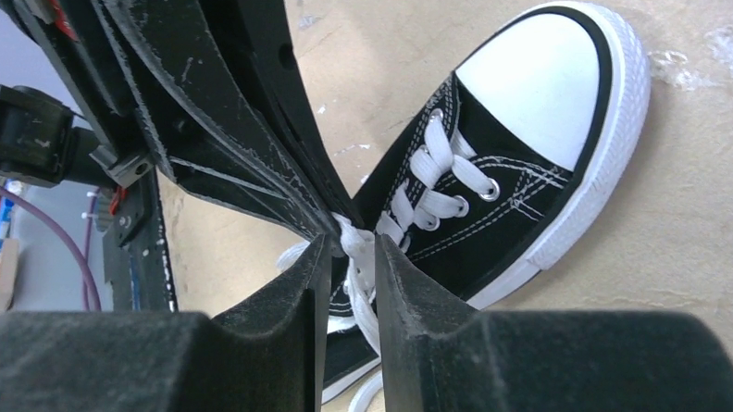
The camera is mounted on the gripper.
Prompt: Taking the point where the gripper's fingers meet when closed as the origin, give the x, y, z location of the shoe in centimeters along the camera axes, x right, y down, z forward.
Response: (5.5, -2.1, 1.1)

